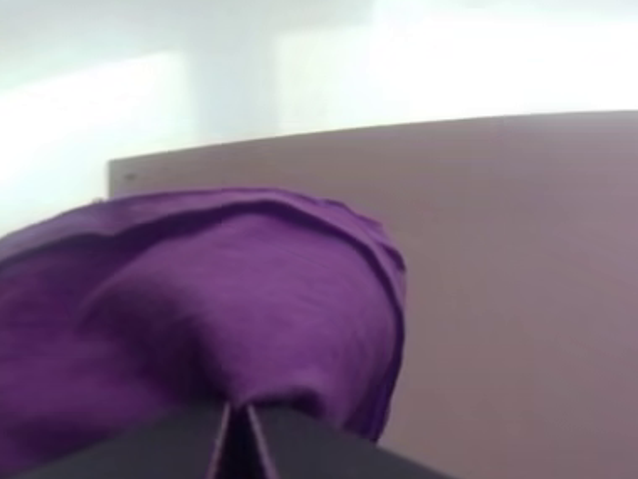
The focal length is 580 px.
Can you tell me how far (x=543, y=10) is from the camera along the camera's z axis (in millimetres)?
648

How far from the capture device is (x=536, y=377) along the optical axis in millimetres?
461

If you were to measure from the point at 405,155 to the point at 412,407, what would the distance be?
259 mm

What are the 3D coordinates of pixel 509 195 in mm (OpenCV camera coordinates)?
(194, -44, 564)

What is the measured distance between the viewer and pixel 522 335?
1.582 ft

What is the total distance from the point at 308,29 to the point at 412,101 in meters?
0.185

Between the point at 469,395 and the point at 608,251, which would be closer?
the point at 469,395

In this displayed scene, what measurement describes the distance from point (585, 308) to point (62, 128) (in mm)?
615

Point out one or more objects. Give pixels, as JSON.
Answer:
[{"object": "dark draped cloth", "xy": [190, 300]}]

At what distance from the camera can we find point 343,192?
55.6 centimetres

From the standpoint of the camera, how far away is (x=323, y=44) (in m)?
0.643

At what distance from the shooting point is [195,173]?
0.559 meters

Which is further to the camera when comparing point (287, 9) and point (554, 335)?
point (287, 9)

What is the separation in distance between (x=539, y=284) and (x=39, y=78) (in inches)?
22.52

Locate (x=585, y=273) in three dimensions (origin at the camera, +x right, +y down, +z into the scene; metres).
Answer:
(0.260, 0.030, 0.521)

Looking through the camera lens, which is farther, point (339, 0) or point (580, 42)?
point (580, 42)

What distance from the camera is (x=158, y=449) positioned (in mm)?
70

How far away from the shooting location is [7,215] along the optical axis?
2.492 ft
